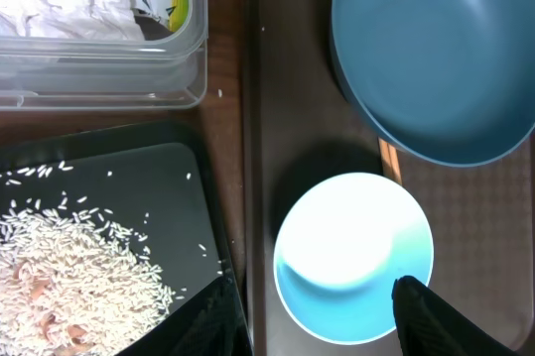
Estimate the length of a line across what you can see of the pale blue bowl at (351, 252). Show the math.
True size ≈ 12.1 cm
Edge pixels: (303, 326), (400, 186)
Apparent size = sqrt((400 - 303)^2 + (326 - 186)^2) = 170 px
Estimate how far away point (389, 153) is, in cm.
28.2
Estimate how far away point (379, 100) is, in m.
0.277
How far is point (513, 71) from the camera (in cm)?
28.8
